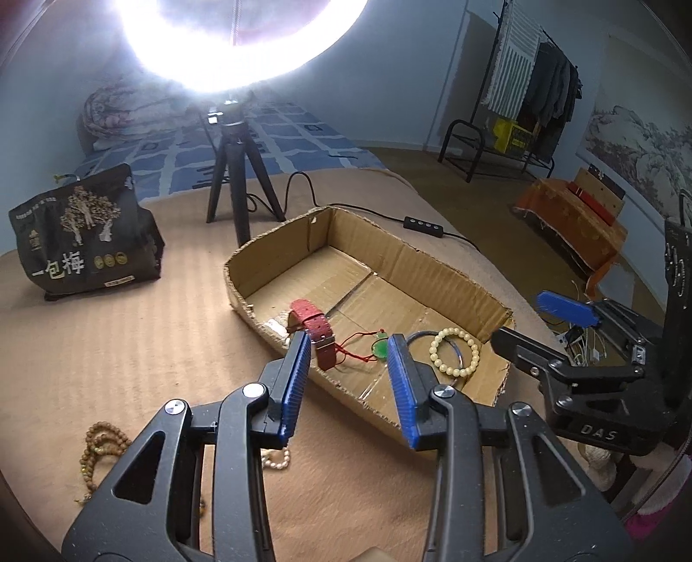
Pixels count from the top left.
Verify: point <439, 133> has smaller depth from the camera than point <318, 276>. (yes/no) no
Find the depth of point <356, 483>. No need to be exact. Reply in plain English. From the look of it, point <356, 483> is 17cm from the camera.
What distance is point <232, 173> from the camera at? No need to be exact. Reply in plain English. The estimated depth of point <232, 173> from the camera is 27cm.
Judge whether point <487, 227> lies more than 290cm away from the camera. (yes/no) no
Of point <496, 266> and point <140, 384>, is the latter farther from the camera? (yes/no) no
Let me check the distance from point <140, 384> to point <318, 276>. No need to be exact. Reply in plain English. As the crow flies, point <140, 384> to point <318, 276> is 24cm.
